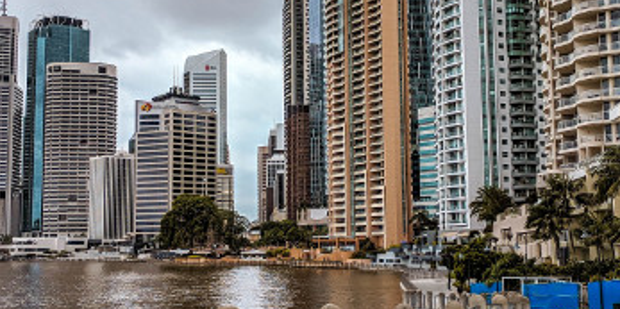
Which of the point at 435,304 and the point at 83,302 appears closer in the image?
the point at 435,304

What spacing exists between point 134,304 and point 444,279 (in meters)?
31.0

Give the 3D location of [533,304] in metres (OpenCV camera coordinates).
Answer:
(11.54, 7.82, 43.54)

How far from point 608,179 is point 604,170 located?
1.02 metres

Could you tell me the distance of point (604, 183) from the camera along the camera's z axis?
5860 cm

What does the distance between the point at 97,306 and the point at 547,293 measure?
37.3 metres

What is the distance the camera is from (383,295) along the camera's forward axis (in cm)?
7380

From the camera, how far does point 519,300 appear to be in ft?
84.4

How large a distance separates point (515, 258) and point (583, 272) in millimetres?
6098

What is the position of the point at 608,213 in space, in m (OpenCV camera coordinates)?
(22.85, 4.55, 65.05)

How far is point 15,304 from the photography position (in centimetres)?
6777

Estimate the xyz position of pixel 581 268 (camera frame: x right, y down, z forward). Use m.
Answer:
(18.18, 7.71, 56.71)

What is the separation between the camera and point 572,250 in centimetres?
7707

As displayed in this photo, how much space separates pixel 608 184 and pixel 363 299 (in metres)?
22.0

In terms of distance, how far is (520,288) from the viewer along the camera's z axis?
156 feet

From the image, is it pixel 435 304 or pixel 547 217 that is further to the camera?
pixel 547 217

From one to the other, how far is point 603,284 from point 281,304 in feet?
103

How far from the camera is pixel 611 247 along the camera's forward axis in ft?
199

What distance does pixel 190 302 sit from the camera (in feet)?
222

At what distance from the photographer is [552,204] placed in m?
73.1

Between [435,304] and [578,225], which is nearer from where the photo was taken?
[435,304]
